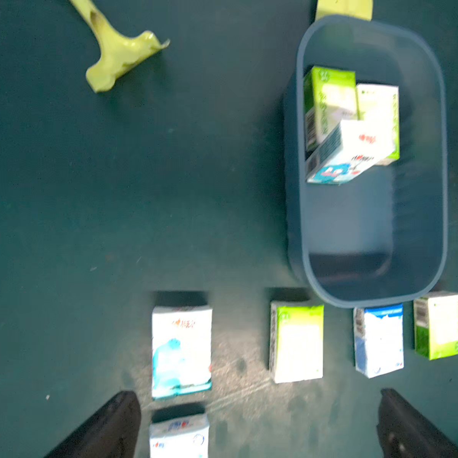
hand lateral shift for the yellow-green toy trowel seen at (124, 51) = left: 5 in
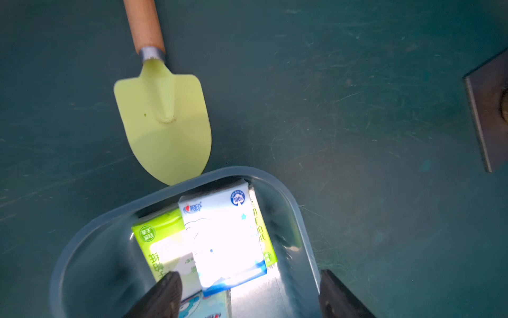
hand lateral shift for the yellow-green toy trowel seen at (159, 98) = left: 3 in
